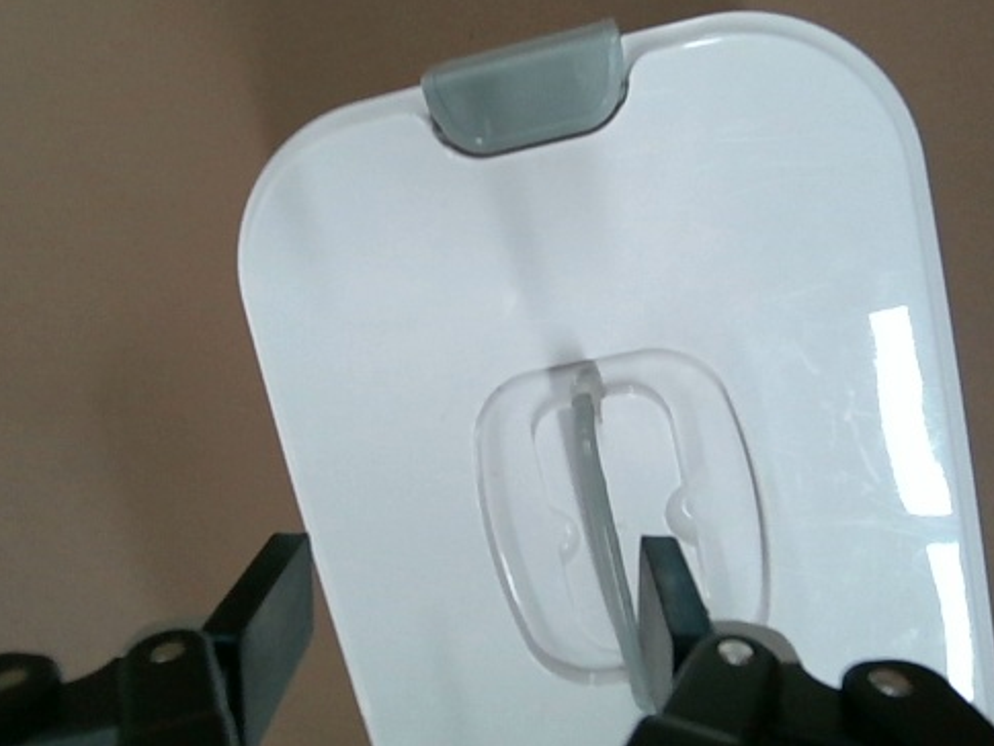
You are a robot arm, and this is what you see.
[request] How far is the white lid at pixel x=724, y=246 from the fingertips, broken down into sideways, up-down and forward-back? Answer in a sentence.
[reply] You'd move 3.0 in right, 2.7 in up and 3.9 in forward.
